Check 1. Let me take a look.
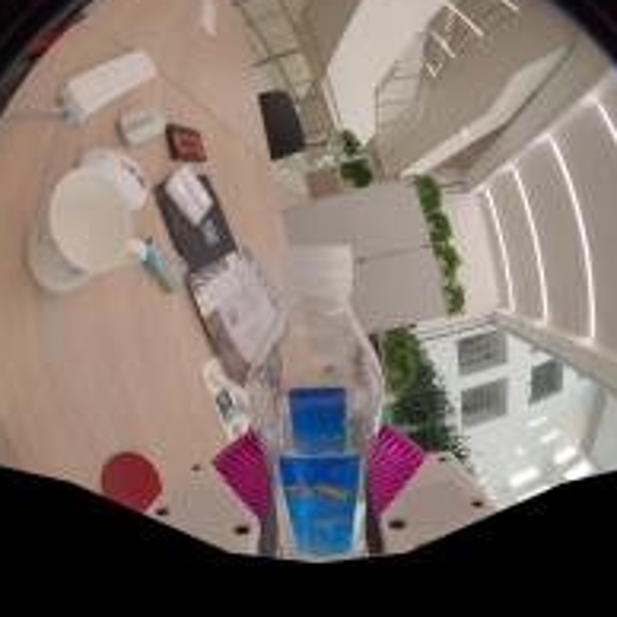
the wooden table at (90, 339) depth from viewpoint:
0.22m
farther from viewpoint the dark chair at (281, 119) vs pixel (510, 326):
Pixel (510, 326)
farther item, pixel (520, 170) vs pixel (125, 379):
Pixel (520, 170)
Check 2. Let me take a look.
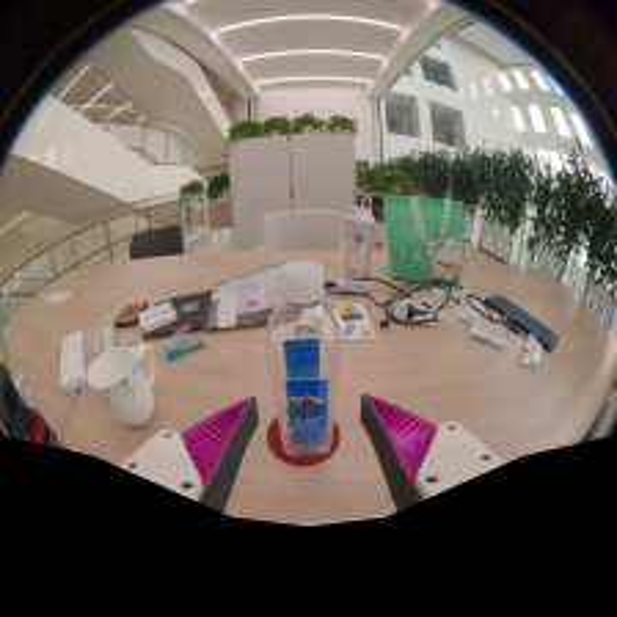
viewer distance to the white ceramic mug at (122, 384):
0.21m
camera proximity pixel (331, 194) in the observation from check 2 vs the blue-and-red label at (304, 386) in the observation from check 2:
The blue-and-red label at (304, 386) in the observation from check 2
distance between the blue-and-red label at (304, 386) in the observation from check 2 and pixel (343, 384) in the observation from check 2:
0.20m
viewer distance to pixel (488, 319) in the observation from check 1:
5.83m
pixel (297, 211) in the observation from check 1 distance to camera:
3.00m
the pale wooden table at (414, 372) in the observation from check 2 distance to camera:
0.36m
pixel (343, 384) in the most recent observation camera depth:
0.35m
